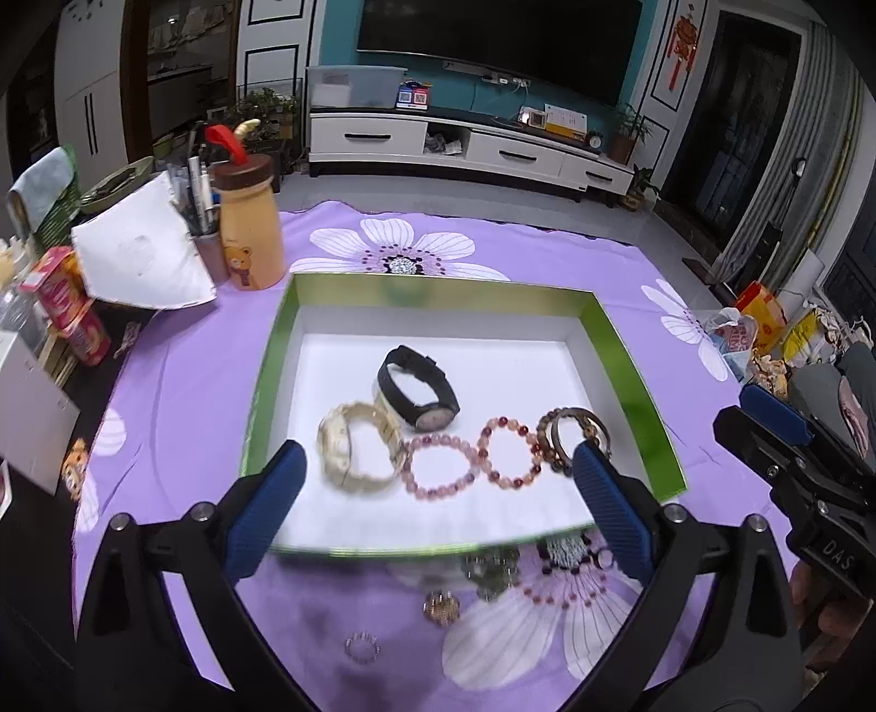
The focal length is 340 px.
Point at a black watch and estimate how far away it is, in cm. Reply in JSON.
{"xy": [433, 416], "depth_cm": 24.0}
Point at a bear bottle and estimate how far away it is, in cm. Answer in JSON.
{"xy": [247, 213], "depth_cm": 27.1}
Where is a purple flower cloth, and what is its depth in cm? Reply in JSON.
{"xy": [184, 389], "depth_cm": 23.4}
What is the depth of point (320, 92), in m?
1.220
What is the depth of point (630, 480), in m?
0.081
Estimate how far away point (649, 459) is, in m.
0.211
